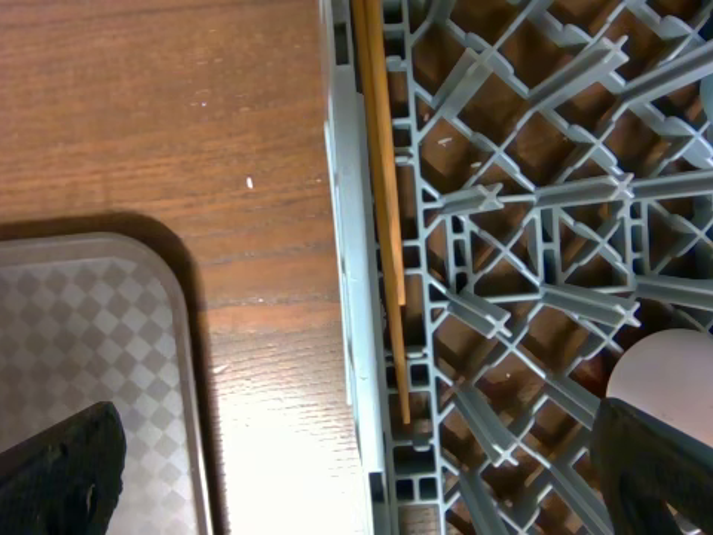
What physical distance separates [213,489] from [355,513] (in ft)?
0.294

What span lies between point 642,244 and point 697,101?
0.084 m

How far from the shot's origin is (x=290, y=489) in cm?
29.7

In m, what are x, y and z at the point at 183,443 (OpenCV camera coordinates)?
(-0.105, 0.107, 0.291)

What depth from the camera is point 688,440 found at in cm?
7.5

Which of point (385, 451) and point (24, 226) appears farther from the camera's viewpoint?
point (24, 226)

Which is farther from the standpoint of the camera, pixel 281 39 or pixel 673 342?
pixel 281 39

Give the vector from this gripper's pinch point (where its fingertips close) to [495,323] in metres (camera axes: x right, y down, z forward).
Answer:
(0.068, -0.008, 0.136)

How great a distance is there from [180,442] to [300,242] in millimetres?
142

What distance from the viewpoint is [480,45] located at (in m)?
0.260

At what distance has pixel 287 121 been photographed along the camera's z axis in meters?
0.282

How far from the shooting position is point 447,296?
10.54 inches

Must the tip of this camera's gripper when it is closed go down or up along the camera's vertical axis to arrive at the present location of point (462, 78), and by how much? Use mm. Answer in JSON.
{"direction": "up", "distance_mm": 115}

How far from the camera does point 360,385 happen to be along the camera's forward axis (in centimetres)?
18.9

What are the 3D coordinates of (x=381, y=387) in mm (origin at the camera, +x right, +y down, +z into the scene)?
(10, 48, 195)

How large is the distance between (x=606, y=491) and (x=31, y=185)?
32.1 cm

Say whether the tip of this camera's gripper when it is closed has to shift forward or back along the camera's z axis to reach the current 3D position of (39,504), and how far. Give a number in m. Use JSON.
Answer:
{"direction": "back", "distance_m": 0.024}

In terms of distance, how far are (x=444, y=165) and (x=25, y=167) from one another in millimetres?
248

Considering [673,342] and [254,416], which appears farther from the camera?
[254,416]

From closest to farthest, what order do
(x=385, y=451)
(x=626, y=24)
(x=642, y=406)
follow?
(x=385, y=451) → (x=642, y=406) → (x=626, y=24)

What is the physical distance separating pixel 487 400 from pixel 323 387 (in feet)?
0.321

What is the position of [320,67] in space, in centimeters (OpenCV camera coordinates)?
(-2.1, -11.7, 28.0)

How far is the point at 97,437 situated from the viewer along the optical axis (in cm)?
8.5

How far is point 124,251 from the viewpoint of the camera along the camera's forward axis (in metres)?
0.279

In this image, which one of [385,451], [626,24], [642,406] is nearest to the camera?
[385,451]

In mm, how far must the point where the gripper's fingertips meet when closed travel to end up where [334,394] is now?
203

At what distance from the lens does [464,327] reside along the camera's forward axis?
28.4 centimetres
